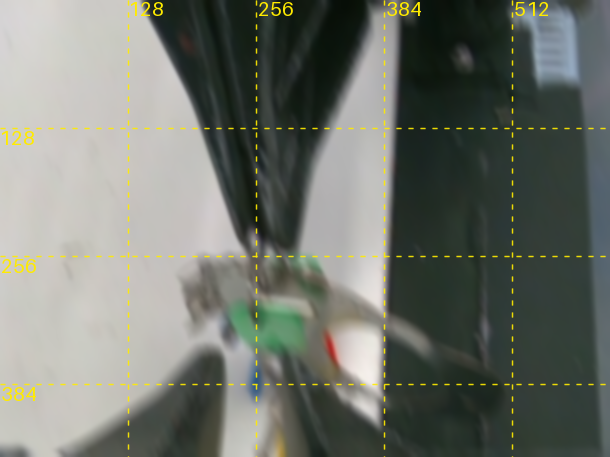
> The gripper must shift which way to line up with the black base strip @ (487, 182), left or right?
The side of the gripper that the black base strip @ (487, 182) is on is the right.
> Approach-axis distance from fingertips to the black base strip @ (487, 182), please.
The remaining forward travel before the fingers are even with the black base strip @ (487, 182) is 217 mm.
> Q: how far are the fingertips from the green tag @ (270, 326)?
The green tag @ (270, 326) is located 12 mm from the end effector's fingertips.
